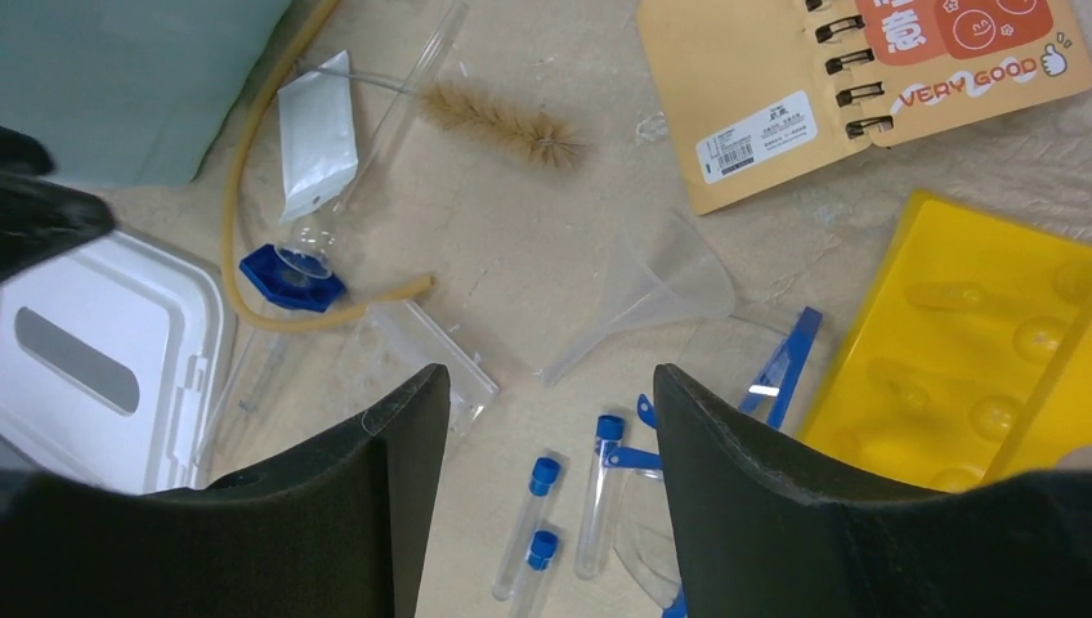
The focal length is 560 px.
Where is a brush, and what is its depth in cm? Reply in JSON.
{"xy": [464, 110], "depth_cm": 27.8}
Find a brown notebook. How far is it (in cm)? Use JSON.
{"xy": [801, 80], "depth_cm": 21.4}
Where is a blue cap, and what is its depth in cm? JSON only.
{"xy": [544, 475], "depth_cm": 28.1}
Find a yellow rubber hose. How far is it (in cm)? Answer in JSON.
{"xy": [419, 286], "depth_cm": 31.4}
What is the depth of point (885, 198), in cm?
22.6
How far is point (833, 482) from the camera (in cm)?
7.1
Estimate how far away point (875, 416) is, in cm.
22.0
